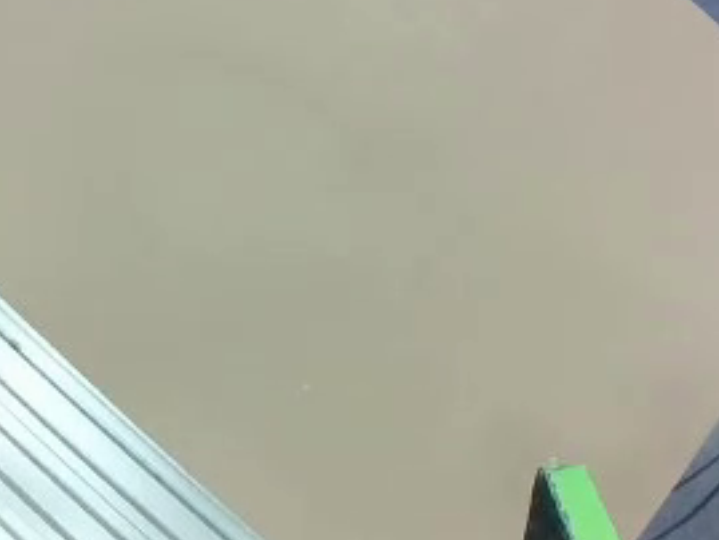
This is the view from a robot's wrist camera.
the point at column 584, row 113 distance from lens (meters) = 0.789
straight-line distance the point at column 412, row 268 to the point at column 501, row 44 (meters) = 0.209
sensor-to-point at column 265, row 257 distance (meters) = 0.714
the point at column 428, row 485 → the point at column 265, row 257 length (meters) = 0.206
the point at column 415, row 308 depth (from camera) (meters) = 0.726
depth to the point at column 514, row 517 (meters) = 0.706
